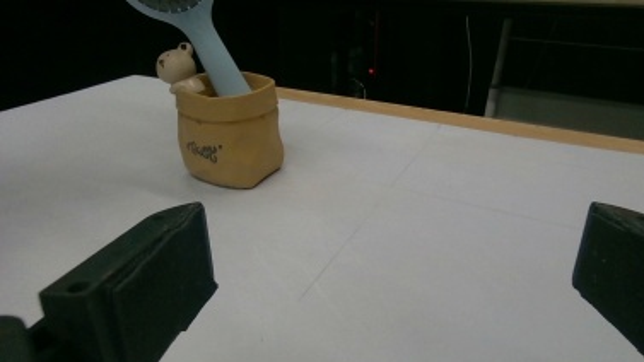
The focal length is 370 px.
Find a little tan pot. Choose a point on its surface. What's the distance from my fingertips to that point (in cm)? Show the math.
Where the fingertips would meet: at (390, 226), depth ≈ 11.2 cm
Little tan pot: at (229, 140), depth ≈ 27.7 cm
Forward = object depth − fingertip depth = 27.7 − 11.2 = 16.5 cm
Right of the fingertips ≈ -10.7 cm
Down from the fingertips ≈ -5.4 cm
Total distance = √(forward² + right² + down²) = √(16.5² + (-10.7)² + (-5.4)²) = 20.4 cm
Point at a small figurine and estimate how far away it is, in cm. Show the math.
Pixel: (175, 64)
Edge pixels: (171, 50), (183, 89)
Span in the image = √((183 − 171)² + (89 − 50)²) = 41 px
Physical span ≈ 2.8 cm
Distance from the camera = focal length × physical span / span in the image = 370 × 2.8 / 41 = 25.3 cm
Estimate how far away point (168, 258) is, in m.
0.070
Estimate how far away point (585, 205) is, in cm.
27.7
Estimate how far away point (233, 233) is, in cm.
25.4
